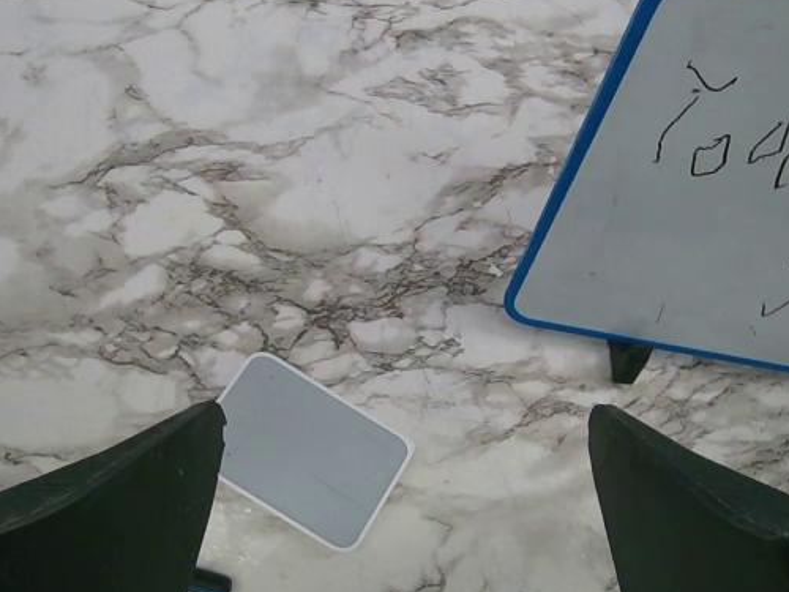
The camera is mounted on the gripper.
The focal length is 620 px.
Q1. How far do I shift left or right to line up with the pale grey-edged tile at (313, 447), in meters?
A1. 0.056m left.

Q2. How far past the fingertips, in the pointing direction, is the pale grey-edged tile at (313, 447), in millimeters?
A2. Approximately 85mm.

